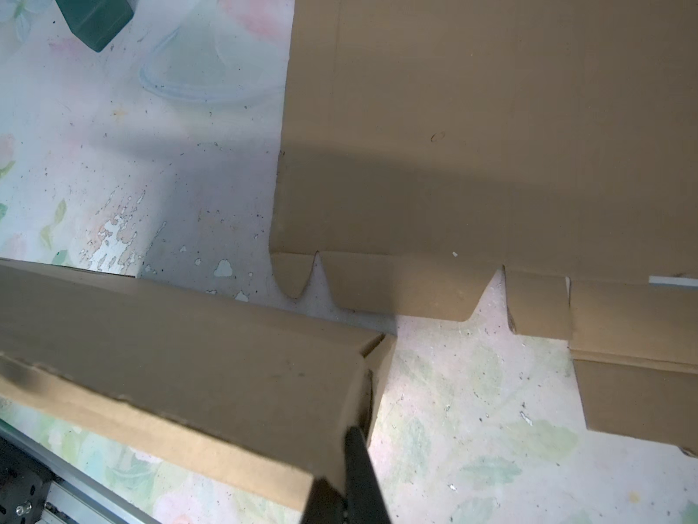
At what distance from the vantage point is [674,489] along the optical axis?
0.210 metres

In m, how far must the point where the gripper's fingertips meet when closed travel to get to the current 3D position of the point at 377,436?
0.185

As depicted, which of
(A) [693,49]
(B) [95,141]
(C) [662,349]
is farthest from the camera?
(B) [95,141]

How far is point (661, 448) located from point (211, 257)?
40.2 centimetres

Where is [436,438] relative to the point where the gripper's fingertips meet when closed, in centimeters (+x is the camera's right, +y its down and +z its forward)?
(7.6, 8.4, 15.2)

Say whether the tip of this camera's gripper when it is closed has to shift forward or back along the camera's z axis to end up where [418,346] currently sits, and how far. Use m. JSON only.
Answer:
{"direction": "forward", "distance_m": 0.162}

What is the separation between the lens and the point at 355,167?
0.283m

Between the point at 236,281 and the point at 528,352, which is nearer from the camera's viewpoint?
the point at 528,352

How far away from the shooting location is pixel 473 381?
24.3 centimetres

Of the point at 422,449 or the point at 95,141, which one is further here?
the point at 95,141

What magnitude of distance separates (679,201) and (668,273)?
5.2cm

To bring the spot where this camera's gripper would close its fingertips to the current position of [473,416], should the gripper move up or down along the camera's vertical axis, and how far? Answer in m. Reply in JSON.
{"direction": "down", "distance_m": 0.064}

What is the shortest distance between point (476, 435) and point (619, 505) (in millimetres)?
104

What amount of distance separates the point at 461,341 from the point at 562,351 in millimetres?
75

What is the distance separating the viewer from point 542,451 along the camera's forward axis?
0.749 ft

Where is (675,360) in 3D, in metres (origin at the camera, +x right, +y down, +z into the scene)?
(0.233, 0.066, 0.215)

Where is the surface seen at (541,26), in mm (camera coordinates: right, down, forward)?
(163, -187, 264)

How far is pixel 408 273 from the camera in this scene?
0.848 ft

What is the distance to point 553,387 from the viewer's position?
232 millimetres

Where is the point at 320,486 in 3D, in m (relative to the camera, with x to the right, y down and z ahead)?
(-0.007, 0.050, 0.068)

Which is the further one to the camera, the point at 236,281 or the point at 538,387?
the point at 236,281

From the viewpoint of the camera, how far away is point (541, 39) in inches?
10.36

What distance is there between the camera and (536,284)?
23.8cm

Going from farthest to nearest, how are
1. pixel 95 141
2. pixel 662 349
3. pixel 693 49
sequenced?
pixel 95 141
pixel 693 49
pixel 662 349

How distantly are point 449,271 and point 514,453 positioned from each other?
0.142 m

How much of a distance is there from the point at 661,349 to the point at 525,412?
4.04 inches

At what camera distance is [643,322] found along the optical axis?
0.223 meters
